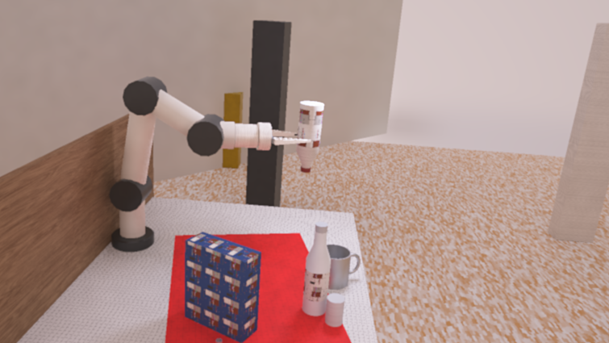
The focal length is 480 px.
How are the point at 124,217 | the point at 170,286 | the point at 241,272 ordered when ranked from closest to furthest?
the point at 241,272, the point at 170,286, the point at 124,217

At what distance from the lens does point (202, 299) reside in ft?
3.619

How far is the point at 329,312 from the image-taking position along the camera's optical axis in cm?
115.6

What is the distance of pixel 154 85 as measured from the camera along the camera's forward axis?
1309 millimetres

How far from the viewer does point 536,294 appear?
8.697 feet

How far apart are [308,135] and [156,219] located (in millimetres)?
665

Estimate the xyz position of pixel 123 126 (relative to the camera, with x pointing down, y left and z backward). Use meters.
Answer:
(-0.143, 0.570, -1.507)

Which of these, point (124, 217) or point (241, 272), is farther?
point (124, 217)

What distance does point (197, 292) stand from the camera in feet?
3.634

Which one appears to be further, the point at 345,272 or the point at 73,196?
the point at 345,272

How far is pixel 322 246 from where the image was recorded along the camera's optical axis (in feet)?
3.800

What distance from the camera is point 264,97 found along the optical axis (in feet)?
8.732

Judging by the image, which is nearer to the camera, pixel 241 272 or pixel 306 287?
pixel 241 272

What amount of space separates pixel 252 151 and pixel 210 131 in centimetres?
149.0

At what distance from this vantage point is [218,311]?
3.564ft

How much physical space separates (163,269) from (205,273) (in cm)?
32.6

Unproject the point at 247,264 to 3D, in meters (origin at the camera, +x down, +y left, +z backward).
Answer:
(0.196, 0.121, -1.022)

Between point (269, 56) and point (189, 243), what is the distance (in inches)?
67.07

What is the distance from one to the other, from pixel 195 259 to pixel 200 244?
0.039 meters

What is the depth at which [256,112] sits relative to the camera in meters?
2.688

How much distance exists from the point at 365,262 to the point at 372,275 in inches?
5.81

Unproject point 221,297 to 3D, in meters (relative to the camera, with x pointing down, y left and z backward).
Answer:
(0.278, 0.184, -1.072)

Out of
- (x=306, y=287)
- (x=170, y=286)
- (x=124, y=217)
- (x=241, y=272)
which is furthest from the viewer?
(x=124, y=217)
